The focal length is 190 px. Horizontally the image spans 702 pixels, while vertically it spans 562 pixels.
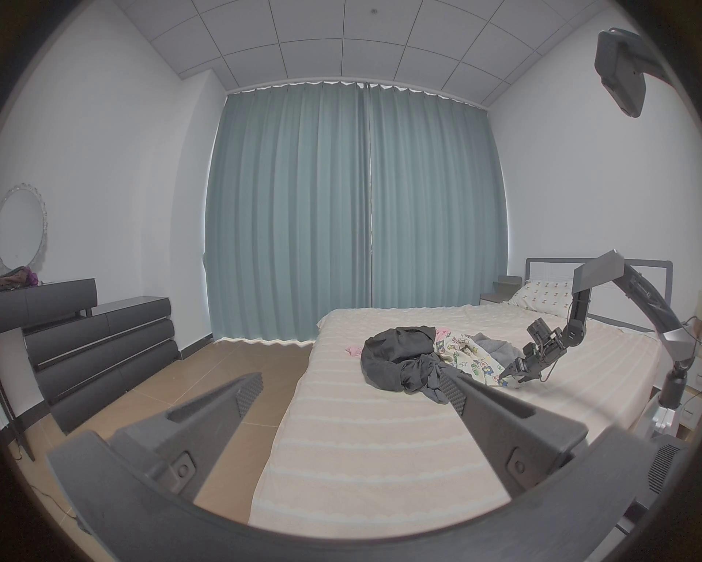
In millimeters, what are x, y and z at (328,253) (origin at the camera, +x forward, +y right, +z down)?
(1736, -199, -250)

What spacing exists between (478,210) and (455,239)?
18.49 inches

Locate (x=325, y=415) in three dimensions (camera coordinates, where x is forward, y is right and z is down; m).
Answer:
(0.404, -0.058, 0.334)

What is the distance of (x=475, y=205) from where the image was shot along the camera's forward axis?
1758 millimetres

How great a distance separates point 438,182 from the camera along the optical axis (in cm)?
172.0

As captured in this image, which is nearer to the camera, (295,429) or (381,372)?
(295,429)

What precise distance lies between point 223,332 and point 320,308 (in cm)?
110.3

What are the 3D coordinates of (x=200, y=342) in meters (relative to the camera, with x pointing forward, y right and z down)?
(1.508, -1.465, 0.612)

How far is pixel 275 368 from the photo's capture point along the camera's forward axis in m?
1.335

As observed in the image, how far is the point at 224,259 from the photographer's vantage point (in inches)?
66.21

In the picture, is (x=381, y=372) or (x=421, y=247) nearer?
(x=381, y=372)

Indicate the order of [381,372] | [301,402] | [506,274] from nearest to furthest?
[301,402], [381,372], [506,274]

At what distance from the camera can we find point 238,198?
5.307ft

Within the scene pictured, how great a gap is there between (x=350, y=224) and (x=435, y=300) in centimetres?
114.6

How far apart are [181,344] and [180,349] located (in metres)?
0.052

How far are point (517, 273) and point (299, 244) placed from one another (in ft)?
7.676

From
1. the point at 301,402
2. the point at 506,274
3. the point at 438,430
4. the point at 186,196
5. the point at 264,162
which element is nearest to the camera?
the point at 438,430

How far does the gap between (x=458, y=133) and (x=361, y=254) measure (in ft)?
6.185

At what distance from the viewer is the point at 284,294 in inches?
69.30

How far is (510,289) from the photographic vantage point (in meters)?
1.641

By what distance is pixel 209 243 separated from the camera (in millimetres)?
1629

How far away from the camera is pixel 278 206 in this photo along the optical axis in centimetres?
166.3

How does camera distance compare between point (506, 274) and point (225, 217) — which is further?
point (506, 274)
